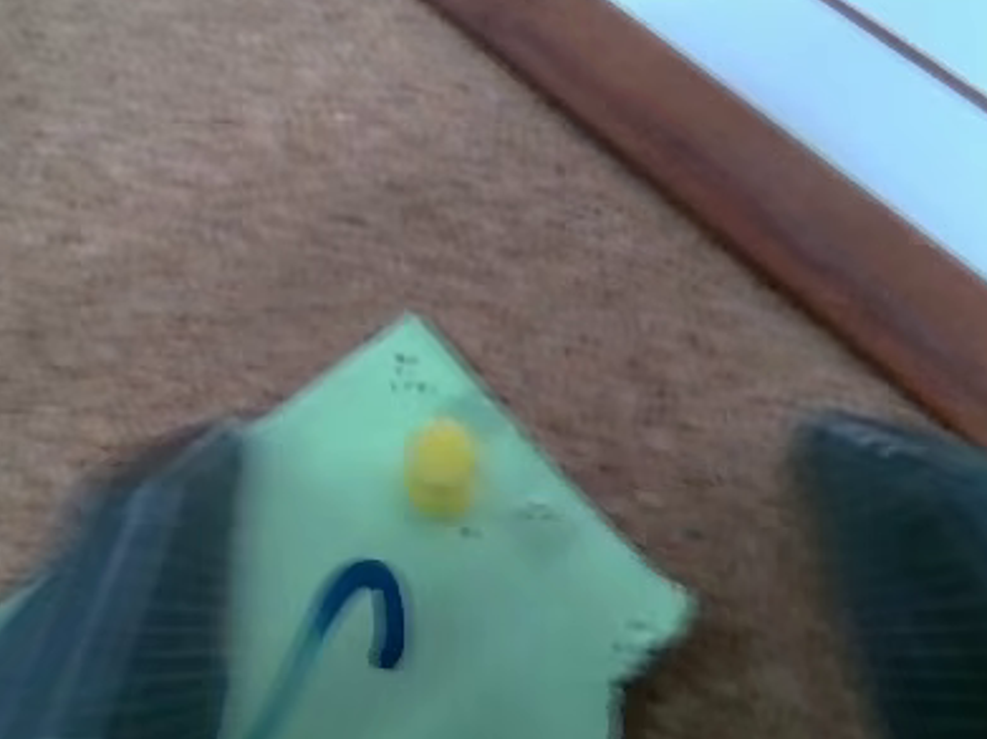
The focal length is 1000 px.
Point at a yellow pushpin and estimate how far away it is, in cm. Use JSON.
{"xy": [440, 475], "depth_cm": 11.0}
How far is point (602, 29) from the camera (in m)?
0.142
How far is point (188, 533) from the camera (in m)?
0.080
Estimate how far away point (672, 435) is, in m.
0.114
